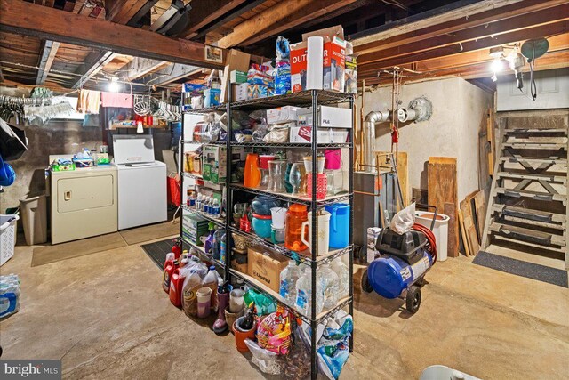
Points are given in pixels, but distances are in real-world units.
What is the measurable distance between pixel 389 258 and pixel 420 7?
77.3 inches

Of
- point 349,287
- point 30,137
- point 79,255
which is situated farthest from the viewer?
point 30,137

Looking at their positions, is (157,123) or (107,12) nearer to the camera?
(107,12)

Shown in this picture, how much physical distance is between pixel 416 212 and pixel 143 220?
4210 mm

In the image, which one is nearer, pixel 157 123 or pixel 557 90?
pixel 557 90

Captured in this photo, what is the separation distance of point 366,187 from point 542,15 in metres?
2.15

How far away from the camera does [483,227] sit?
14.4 feet

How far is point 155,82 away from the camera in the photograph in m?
4.60

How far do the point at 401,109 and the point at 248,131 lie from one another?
8.31ft

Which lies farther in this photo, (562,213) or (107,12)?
(562,213)

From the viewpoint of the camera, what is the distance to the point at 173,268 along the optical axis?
291 cm

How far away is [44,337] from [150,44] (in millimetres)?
2383

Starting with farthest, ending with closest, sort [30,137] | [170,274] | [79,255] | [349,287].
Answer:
[30,137], [79,255], [170,274], [349,287]

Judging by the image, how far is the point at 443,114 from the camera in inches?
155

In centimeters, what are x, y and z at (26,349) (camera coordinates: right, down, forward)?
(-184, 113, 214)

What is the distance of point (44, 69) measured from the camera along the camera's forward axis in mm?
3430

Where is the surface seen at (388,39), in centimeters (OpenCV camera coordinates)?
(88, -127, 254)

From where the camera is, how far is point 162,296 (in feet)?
9.39

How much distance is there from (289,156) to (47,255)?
354 centimetres

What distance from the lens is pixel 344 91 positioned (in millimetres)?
1866

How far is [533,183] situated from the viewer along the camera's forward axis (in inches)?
179

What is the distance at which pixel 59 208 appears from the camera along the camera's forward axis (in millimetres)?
4145

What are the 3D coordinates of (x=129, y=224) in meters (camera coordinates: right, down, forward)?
(-2.50, 0.56, 4.84)
